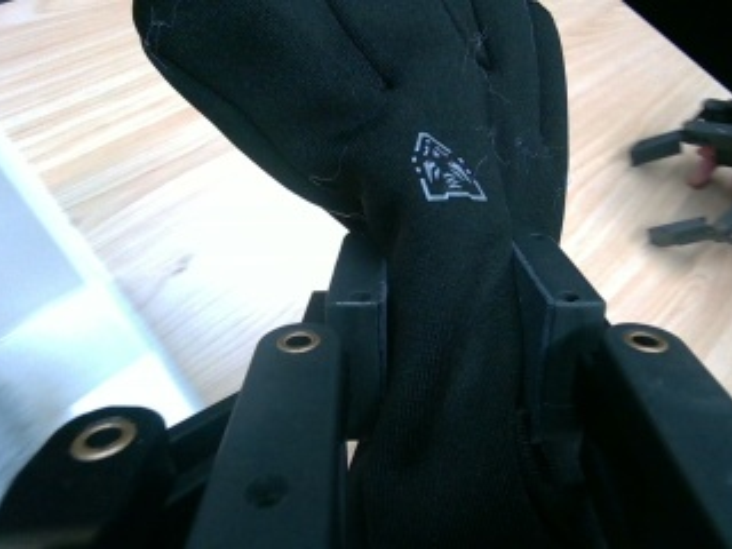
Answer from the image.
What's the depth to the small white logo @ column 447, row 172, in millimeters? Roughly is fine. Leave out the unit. 98
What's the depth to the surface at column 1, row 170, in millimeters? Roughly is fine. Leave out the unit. 320
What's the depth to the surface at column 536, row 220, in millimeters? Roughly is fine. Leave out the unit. 111
